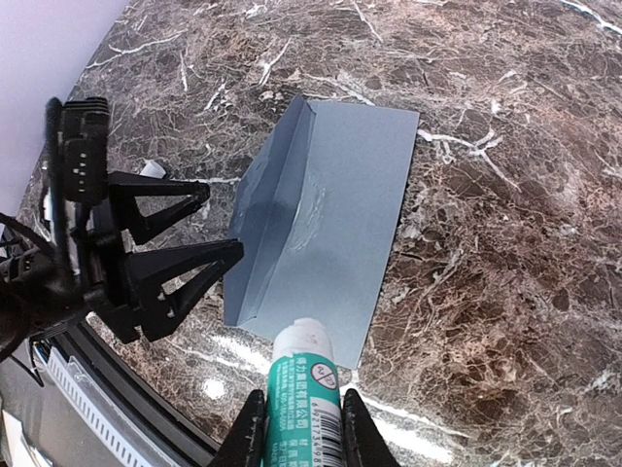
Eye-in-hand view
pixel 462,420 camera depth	20.3 centimeters
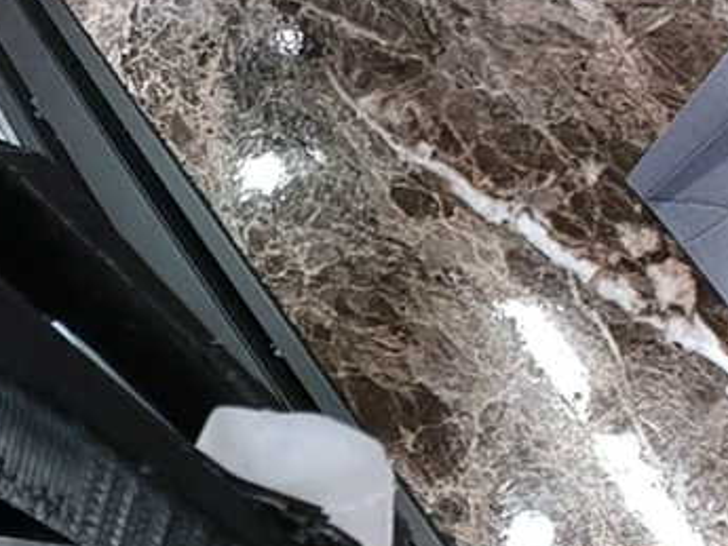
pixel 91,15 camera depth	24.4 centimeters
